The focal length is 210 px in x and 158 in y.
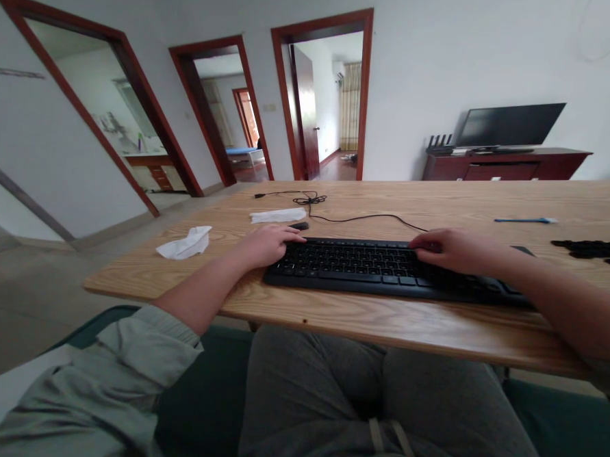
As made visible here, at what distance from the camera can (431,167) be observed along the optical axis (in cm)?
204.6

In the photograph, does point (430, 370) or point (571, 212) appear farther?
point (571, 212)

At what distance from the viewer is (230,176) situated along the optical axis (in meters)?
3.247

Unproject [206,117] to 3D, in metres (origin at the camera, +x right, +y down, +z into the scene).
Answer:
(-1.241, -1.861, 2.695)

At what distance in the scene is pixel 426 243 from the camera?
1.108 ft

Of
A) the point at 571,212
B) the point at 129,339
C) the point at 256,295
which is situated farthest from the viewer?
the point at 571,212

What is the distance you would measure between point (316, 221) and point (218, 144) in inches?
118.70

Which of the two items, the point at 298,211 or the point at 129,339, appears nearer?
the point at 129,339

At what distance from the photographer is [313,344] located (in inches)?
18.49

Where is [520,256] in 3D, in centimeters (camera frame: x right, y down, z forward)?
(23.2, 4.0, 22.0)

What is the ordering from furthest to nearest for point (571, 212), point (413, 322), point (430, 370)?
point (571, 212)
point (430, 370)
point (413, 322)

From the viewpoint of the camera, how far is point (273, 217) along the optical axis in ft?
1.849

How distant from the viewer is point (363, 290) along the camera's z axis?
30.5 centimetres

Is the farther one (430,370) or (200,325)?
(430,370)

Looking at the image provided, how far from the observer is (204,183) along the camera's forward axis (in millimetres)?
2994

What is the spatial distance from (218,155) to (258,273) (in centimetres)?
314.3

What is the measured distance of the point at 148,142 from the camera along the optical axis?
3.120 meters

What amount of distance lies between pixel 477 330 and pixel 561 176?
8.923 ft

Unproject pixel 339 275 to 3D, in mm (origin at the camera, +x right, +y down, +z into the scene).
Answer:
(55, 96, 328)

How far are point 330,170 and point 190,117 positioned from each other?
10.884 ft

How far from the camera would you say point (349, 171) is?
4.441 meters

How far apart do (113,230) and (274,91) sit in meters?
2.380

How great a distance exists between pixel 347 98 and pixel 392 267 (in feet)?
20.859
